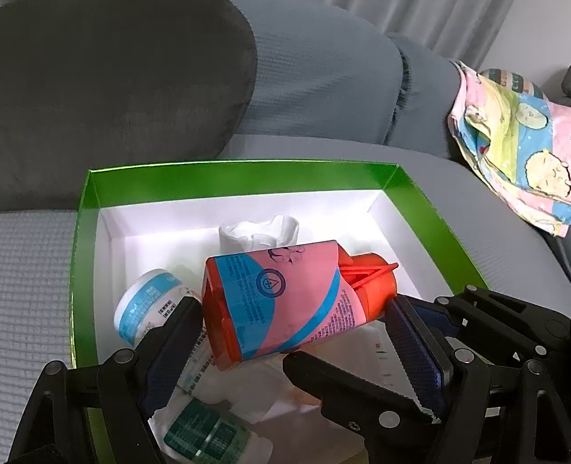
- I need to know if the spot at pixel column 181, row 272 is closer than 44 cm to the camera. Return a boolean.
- true
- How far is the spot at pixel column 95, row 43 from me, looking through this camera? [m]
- 0.151 m
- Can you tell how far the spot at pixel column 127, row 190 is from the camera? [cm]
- 16.5 cm
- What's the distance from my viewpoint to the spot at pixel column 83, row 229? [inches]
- 4.9 in
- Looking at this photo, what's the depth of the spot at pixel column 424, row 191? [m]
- 0.389 m
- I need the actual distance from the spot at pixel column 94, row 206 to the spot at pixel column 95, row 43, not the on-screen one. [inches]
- 5.8 in
